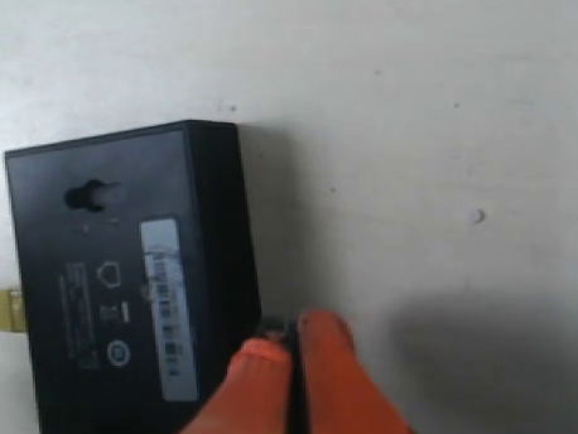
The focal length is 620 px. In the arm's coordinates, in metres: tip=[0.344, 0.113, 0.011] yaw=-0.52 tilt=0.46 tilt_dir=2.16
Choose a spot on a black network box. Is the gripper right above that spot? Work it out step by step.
Black network box: pixel (133, 220)
Spot straight below the gripper: (346, 313)
Error right in the image ≈ -0.043 m
Error up in the image ≈ 0.023 m
Image right, in the arm's axes = (cos(yaw), sin(yaw)) = (cos(-0.52), sin(-0.52)) = (0.868, -0.497)
Image up, in the arm's axes = (-sin(yaw), cos(yaw)) = (0.497, 0.868)
Move = error right * image right + error up * image up = -0.043 * (0.868, -0.497) + 0.023 * (0.497, 0.868) = (-0.026, 0.041) m
Target = tip + move = (0.344, 0.113) + (-0.026, 0.041) = (0.318, 0.154) m
Distance to move = sqrt((-0.026)^2 + 0.041^2) = 0.049 m
Lined up (within 0.02 m)? 0.049 >= 0.02, so no
